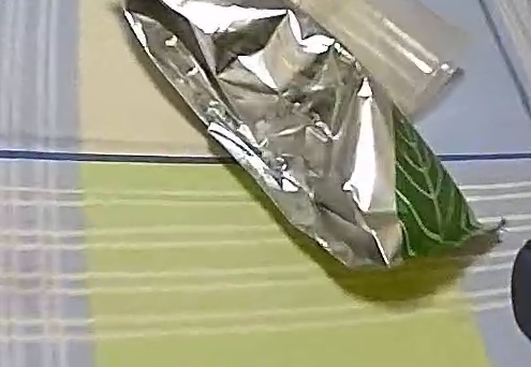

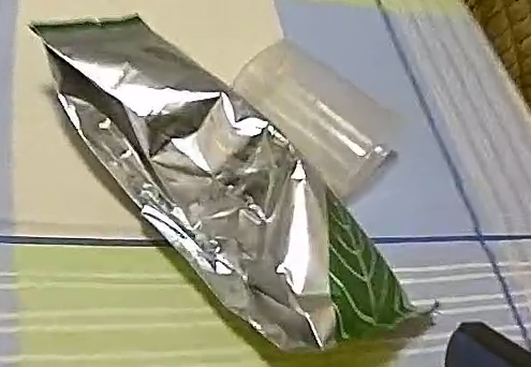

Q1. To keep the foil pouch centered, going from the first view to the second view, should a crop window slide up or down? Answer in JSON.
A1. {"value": "down"}

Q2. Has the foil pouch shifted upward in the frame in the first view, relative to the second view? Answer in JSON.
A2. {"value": "yes"}

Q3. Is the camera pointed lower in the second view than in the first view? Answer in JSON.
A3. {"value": "no"}

